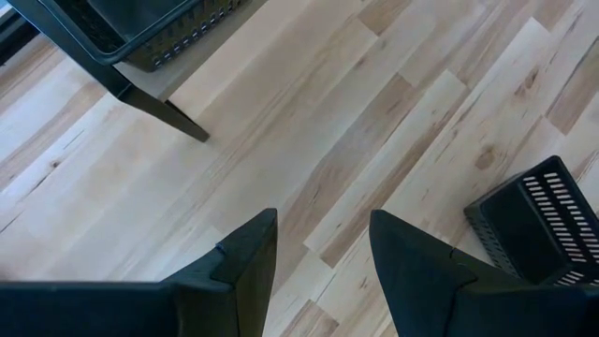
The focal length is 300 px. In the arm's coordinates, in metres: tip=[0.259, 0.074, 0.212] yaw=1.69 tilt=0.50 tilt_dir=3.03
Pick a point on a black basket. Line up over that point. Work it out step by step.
Black basket: at (533, 221)
Where the gripper would land: (286, 217)
Error right in the image ≈ 0.303 m
Error up in the image ≈ -0.007 m
Image right, in the arm's axes = (cos(yaw), sin(yaw)) = (cos(1.69), sin(1.69)) = (-0.119, 0.993)
Image up, in the arm's axes = (-sin(yaw), cos(yaw)) = (-0.993, -0.119)
Move = error right * image right + error up * image up = 0.303 * (-0.119, 0.993) + (-0.007) * (-0.993, -0.119) = (-0.029, 0.302) m
Target = tip + move = (0.259, 0.074) + (-0.029, 0.302) = (0.230, 0.376) m
Distance to move = sqrt((-0.029)^2 + 0.302^2) = 0.303 m
Lined up already (within 0.02 m)? 0.303 >= 0.02, so no
